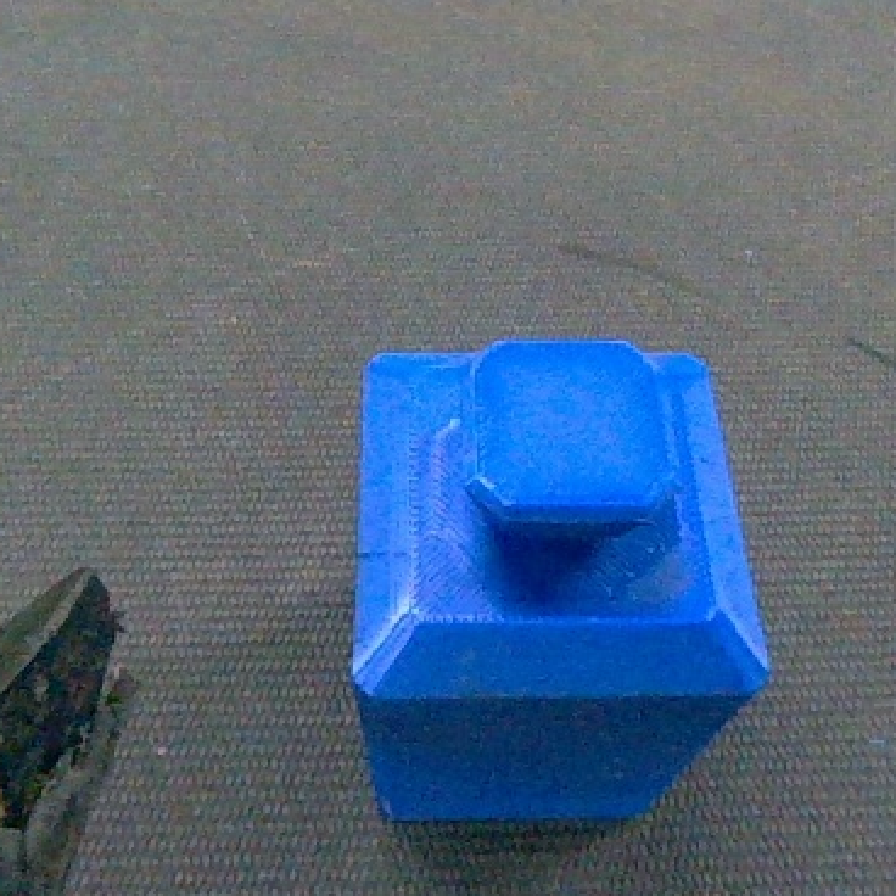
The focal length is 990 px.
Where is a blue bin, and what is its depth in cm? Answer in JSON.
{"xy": [558, 619], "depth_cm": 10.1}
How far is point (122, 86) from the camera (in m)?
0.28
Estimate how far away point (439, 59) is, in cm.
29.0
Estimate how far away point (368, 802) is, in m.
0.16
